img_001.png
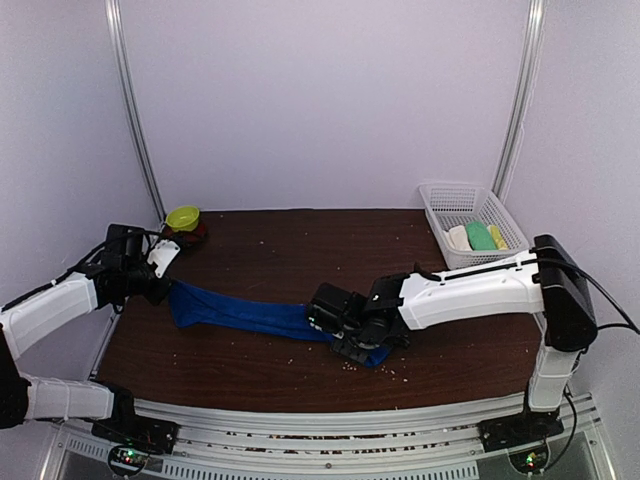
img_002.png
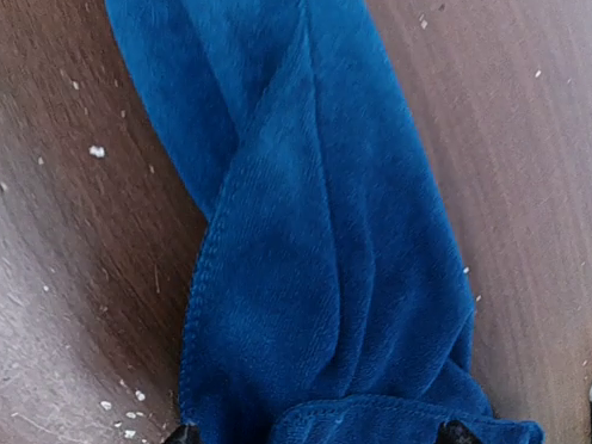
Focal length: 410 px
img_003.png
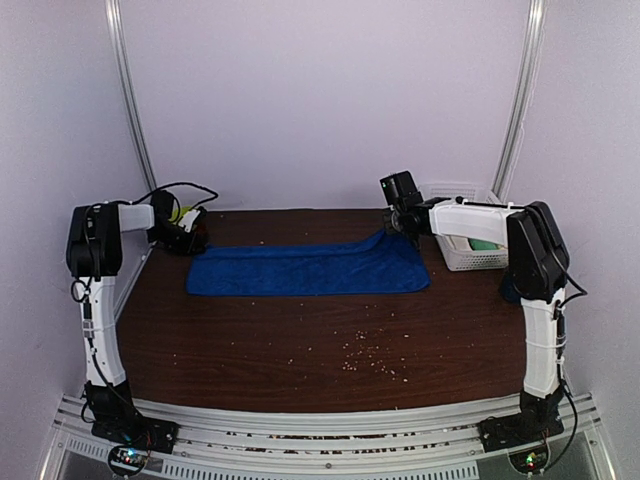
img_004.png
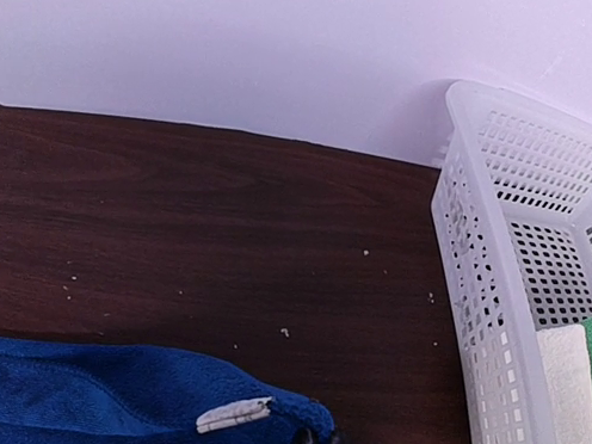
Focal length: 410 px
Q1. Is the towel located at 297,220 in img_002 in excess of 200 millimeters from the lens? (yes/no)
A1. No.

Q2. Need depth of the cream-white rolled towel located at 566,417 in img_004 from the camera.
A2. 195 millimeters.

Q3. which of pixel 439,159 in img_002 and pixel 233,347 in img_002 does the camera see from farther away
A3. Pixel 439,159 in img_002.

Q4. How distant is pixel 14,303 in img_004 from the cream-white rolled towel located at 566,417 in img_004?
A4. 352 millimeters.

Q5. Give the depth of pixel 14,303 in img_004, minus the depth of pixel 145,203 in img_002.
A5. 76 millimeters.

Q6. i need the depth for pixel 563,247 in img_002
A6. 254 millimeters.

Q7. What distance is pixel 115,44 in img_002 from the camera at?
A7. 121 millimeters.

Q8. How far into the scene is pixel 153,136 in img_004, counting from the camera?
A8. 299 millimeters.

